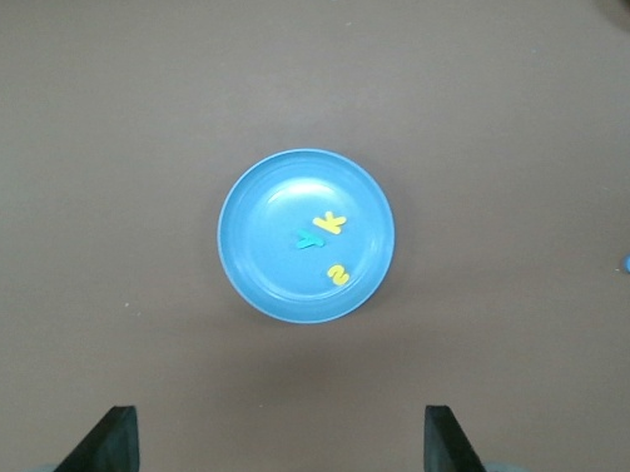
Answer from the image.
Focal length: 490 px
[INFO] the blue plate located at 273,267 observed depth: 56.3 centimeters
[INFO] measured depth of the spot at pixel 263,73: 55.3 centimeters
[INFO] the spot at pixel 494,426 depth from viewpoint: 59.1 centimeters
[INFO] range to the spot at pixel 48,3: 54.5 centimeters
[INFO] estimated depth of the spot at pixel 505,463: 59.5 centimeters
